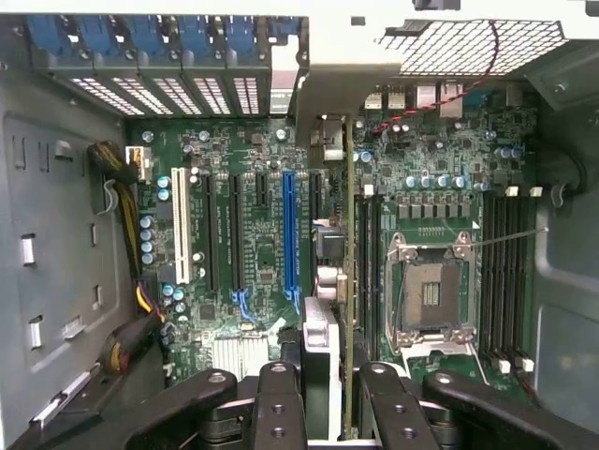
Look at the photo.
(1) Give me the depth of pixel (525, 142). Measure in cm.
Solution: 30.0 centimetres.
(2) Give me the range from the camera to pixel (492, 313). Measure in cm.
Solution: 30.7 centimetres.
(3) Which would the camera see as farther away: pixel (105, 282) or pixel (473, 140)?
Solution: Pixel (473, 140).
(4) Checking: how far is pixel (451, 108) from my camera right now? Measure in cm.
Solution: 26.3 centimetres.
